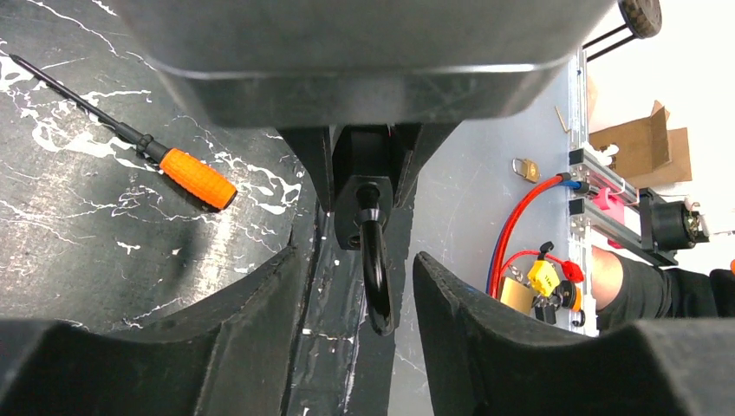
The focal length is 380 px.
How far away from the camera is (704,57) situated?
1.947 metres

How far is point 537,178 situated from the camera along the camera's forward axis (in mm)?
652

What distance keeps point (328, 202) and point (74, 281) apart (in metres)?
0.229

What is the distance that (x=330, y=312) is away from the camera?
39.1cm

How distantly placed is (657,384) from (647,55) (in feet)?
9.353

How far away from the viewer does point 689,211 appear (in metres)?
0.808

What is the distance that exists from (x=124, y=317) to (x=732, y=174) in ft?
8.225

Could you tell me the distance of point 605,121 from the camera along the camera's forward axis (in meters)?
2.261

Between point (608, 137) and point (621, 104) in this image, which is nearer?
point (608, 137)

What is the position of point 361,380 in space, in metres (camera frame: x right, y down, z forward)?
(0.001, 0.179, 0.395)

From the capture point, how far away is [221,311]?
0.272ft

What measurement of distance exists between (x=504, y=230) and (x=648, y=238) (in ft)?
1.662

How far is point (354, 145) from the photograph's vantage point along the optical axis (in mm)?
163

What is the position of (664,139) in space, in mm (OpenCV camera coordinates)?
(1466, -350, 1785)

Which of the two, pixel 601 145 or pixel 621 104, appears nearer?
pixel 601 145

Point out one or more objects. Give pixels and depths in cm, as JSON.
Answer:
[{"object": "orange handle", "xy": [198, 177], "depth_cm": 31.1}]

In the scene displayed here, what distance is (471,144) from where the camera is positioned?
57.2cm

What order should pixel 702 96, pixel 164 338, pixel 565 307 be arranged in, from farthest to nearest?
pixel 702 96 → pixel 565 307 → pixel 164 338
